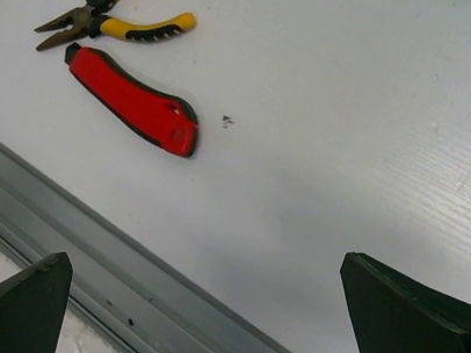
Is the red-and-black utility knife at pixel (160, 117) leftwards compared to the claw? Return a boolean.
true
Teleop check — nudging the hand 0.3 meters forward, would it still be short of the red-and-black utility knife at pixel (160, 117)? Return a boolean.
false
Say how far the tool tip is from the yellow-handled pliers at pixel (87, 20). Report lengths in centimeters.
29.9 centimeters.
